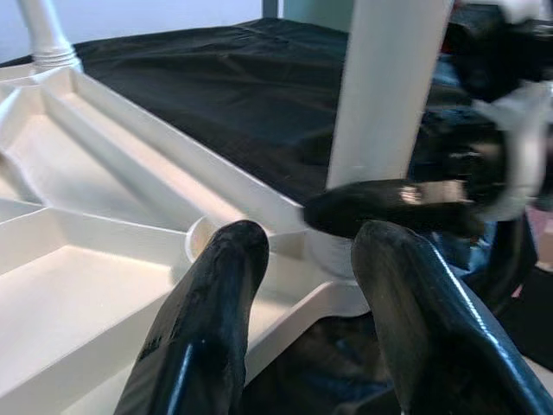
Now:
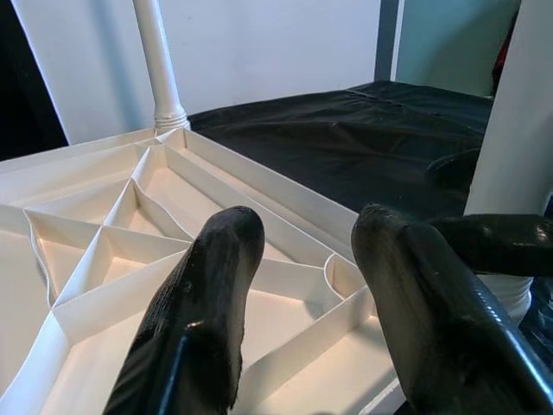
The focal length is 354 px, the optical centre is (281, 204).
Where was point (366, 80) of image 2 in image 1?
[254, 17]
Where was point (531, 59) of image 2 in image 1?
out of view
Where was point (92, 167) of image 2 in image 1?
out of view
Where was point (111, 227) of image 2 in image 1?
out of view
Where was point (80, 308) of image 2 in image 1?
out of view
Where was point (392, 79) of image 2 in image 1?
[280, 15]
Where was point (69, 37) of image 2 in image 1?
out of view
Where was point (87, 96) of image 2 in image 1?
out of view
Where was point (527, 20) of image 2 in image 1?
out of view
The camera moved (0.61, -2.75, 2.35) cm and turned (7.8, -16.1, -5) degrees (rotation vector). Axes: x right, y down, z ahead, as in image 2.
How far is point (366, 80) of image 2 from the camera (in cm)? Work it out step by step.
Same point in image 1: (254, 17)
Lens distortion: small
Corrected for the turn = (254, 17) rotated by (-7.8, 16.1, 5) degrees = (367, 74)
Parallax in y = 74 - 80 = -6 px, too small to triangulate
Depth by eye ≈ 91.7 cm
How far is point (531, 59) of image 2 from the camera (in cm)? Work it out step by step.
Same point in image 1: out of view, so can't triangulate
Depth by eye ≈ 16.0 cm
